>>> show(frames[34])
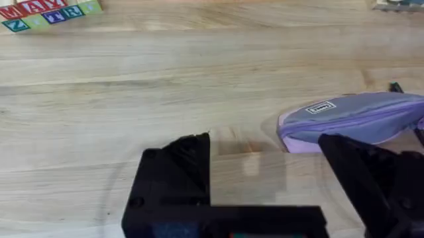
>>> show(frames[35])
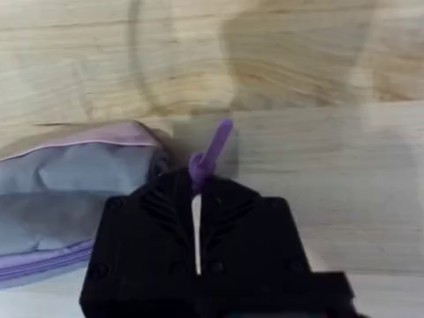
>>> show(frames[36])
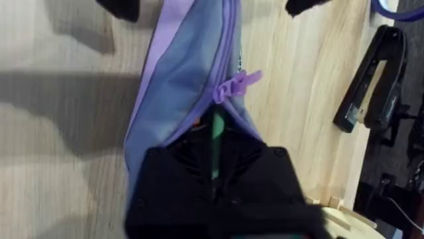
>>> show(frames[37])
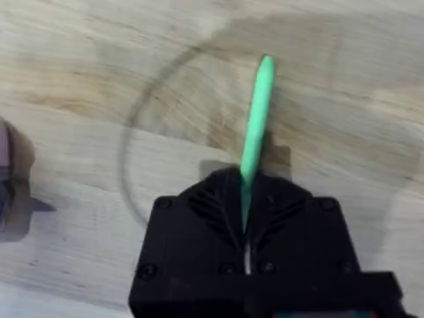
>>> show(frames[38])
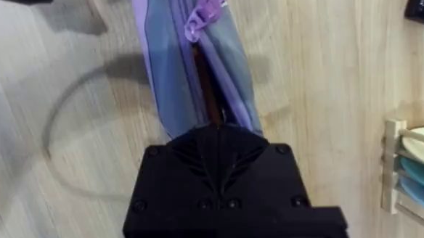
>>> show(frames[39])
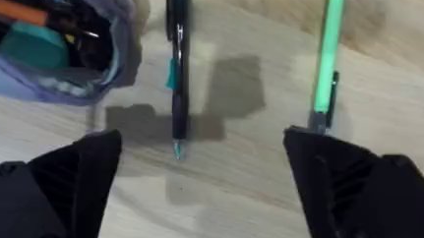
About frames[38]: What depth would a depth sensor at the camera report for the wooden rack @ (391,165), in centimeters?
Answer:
approximately 33.3 cm
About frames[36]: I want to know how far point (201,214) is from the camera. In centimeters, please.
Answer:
approximately 12.5 cm
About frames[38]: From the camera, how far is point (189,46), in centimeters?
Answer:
approximately 19.7 cm
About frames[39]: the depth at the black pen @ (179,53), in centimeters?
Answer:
approximately 26.2 cm
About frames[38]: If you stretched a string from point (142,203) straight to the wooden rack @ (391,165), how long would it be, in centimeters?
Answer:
approximately 33.2 cm
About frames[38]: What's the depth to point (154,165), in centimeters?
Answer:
approximately 15.4 cm
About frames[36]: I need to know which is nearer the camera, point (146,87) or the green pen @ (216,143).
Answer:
the green pen @ (216,143)
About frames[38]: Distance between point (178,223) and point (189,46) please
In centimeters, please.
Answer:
approximately 12.9 cm
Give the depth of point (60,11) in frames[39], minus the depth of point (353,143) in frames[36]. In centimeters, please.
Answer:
-19.7 cm
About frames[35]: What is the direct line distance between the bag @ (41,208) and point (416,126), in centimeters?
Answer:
approximately 23.6 cm
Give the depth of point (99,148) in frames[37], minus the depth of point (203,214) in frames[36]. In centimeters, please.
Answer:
9.1 cm
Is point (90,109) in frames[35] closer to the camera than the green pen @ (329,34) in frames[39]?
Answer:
yes
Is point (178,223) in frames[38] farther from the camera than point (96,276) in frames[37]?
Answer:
no
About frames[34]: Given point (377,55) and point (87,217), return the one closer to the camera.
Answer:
point (87,217)
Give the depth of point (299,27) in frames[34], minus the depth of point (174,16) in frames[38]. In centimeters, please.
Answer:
25.6 cm
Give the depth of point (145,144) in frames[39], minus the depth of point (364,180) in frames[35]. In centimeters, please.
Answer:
6.2 cm
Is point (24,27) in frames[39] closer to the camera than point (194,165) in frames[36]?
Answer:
no
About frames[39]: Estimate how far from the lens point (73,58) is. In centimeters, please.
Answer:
approximately 24.4 cm
